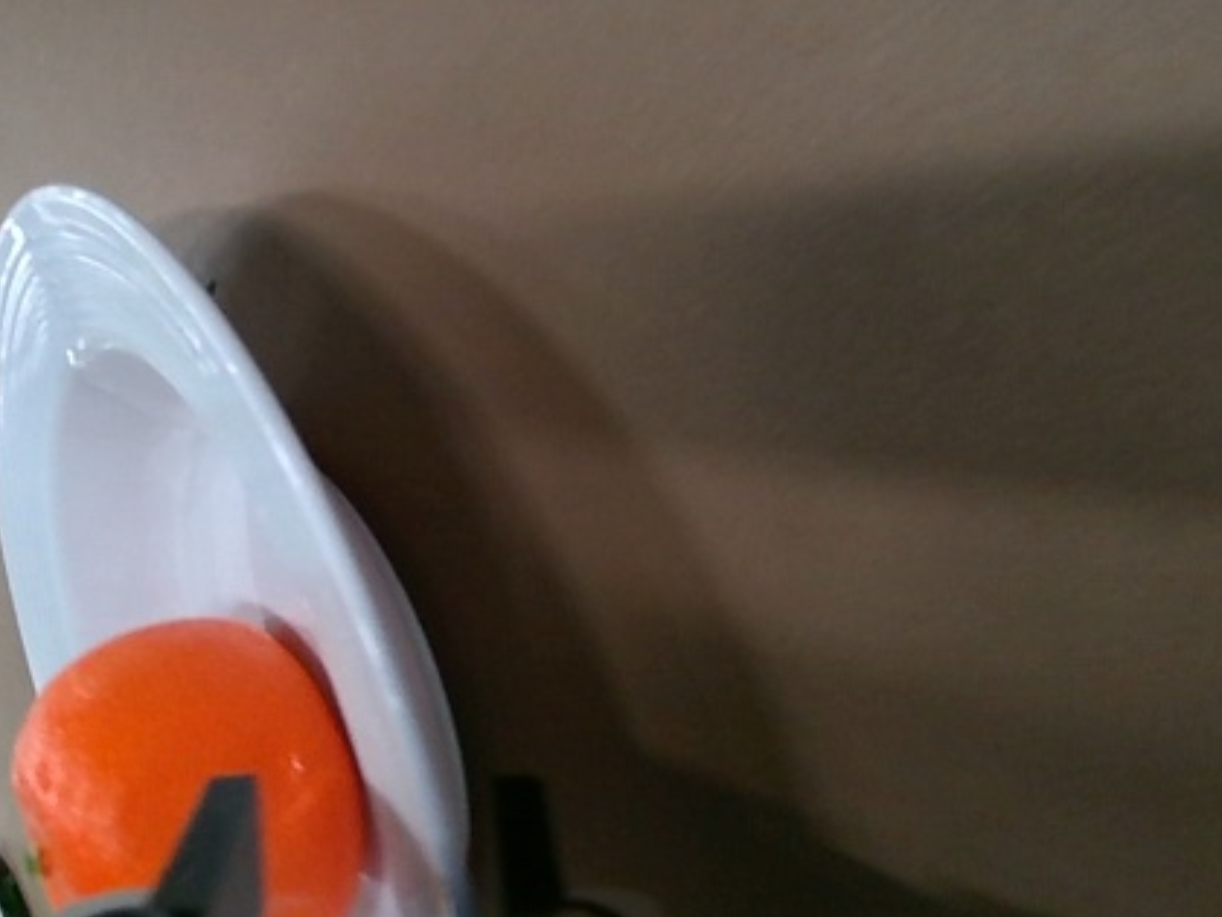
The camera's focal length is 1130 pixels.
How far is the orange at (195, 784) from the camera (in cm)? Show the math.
Actual size ≈ 6.4 cm
Edge pixels: (30, 708), (365, 863)
Size in pixels = √((365 − 30)² + (863 − 708)²) = 369 px
Depth = focal length × actual size / size in pixels = 1130 × 6.4 / 369 = 19.6 cm
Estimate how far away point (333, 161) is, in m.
0.19
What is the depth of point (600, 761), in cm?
16.9
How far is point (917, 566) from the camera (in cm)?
11.7
